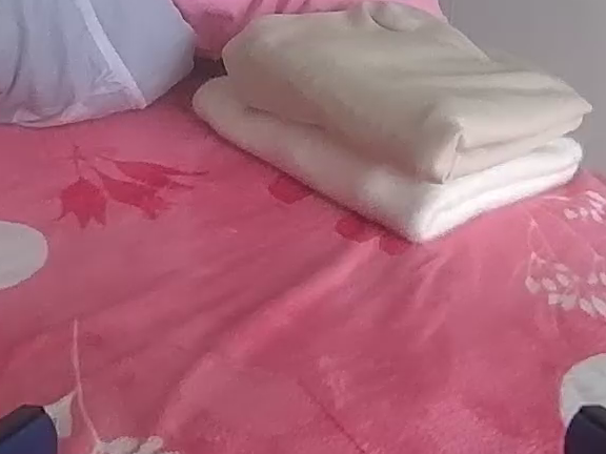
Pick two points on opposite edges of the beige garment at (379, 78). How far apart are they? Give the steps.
Actual size ≈ 26.6 cm
Opposite edges: (253, 22), (535, 147)
Apparent size = √((535 - 253)² + (147 - 22)²) = 308 px
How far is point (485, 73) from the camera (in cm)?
65.5
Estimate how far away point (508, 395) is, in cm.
43.5
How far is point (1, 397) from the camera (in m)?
0.404
